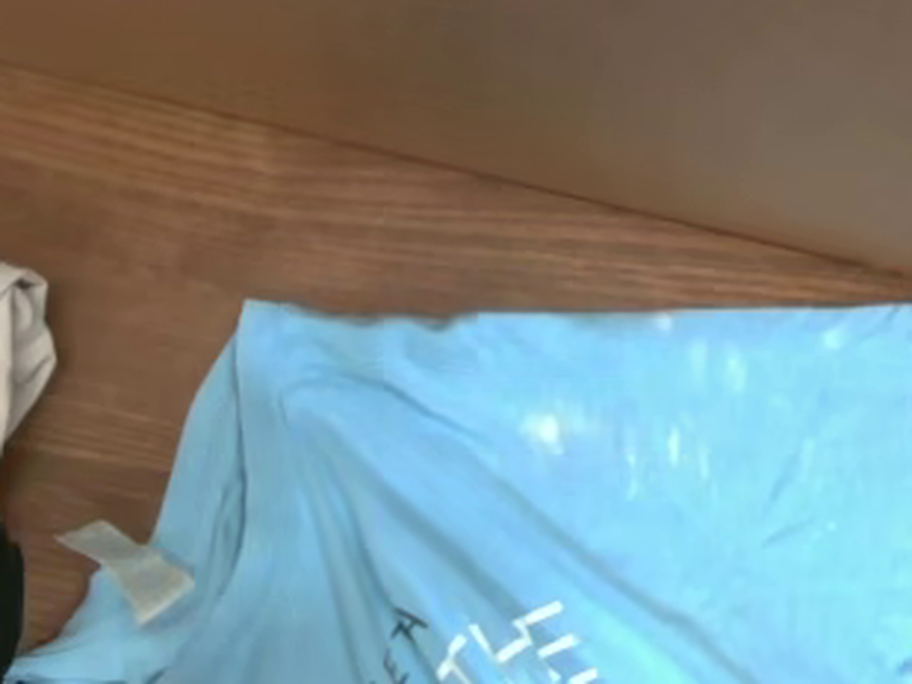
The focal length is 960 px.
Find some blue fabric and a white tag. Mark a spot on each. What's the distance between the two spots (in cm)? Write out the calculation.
Blue fabric: pixel (559, 535), depth ≈ 40.1 cm
White tag: pixel (154, 582), depth ≈ 37.4 cm
Difference across the image ≈ 16.1 cm
Depth difference = 40.1 − 37.4 = 2.7 cm
Total distance = √(difference across the image² + depth difference²) = √(16.1² + 2.7²) = 16.3 cm
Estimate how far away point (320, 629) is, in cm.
37.4
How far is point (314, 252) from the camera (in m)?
0.437
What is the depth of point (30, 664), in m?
0.354
